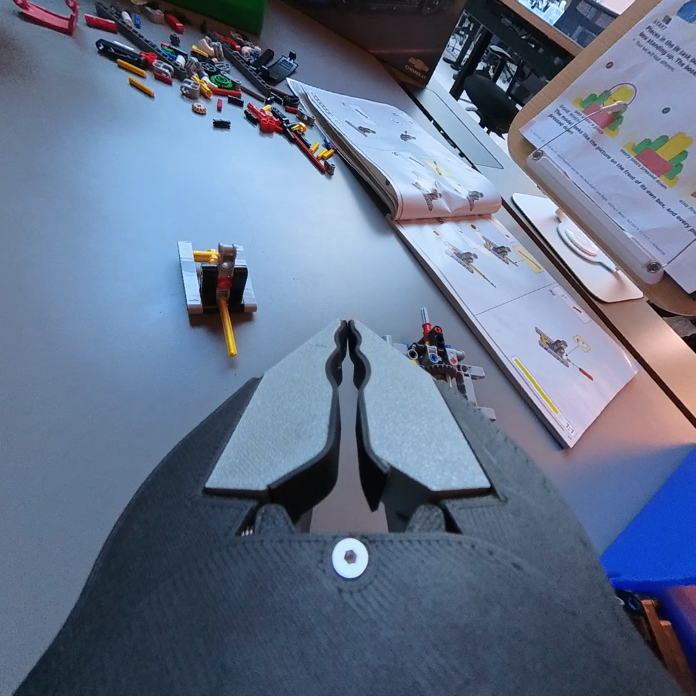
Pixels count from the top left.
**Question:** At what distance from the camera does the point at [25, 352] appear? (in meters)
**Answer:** About 0.144 m

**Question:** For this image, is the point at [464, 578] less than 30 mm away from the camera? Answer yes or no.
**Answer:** No

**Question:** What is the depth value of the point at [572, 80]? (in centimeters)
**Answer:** About 37.8 cm

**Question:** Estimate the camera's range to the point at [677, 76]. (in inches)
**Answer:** About 12.9 in

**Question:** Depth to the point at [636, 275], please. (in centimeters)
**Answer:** About 34.0 cm

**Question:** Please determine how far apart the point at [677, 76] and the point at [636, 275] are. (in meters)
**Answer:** About 0.216 m

